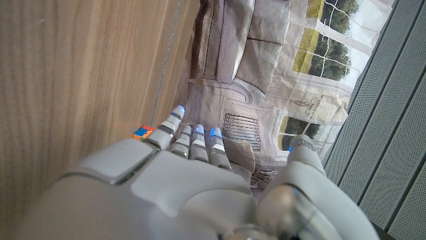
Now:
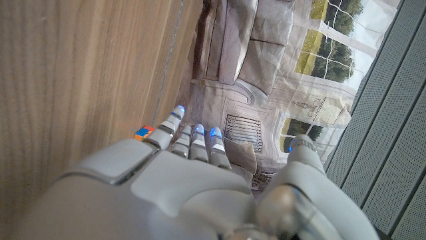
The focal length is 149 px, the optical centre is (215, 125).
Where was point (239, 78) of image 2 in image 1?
[237, 77]
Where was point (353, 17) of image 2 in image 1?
[349, 15]
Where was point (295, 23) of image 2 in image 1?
[292, 21]
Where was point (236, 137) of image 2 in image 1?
[234, 135]
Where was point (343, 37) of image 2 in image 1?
[339, 36]
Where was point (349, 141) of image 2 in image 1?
[346, 138]
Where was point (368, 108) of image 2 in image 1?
[364, 105]
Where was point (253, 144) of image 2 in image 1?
[251, 142]
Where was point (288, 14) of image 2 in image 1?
[285, 13]
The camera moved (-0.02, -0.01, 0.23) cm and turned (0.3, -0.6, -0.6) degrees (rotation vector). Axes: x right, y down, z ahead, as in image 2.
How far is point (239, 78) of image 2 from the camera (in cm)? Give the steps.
Same point in image 1: (237, 77)
Lens distortion: small
Corrected for the turn = (237, 77) rotated by (-0.3, 0.6, 0.6) degrees = (239, 78)
Shift in x = 239 - 239 = 0 px, too small to triangulate
Estimated depth ~ 65.4 cm
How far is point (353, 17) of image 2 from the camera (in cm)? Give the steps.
Same point in image 1: (349, 15)
Lens distortion: small, but non-square pixels can throw off triangulation
Estimated depth ~ 59.7 cm
